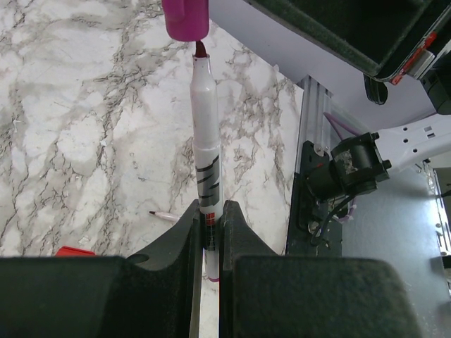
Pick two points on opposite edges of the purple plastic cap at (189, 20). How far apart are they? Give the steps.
Real span: about 1.0 cm
Edges: (165, 20), (208, 20)
Span in pixels = 208 - 165 = 43 px
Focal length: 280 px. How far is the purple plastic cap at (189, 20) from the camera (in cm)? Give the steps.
Depth = focal length * real span / span in pixels = 280 * 1.0 / 43 = 6.5 cm
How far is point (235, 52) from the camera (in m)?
0.57
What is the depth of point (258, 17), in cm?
57.9
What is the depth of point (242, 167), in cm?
45.7
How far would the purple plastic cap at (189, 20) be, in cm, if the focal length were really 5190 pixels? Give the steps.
Depth = focal length * real span / span in pixels = 5190 * 1.0 / 43 = 120.7 cm
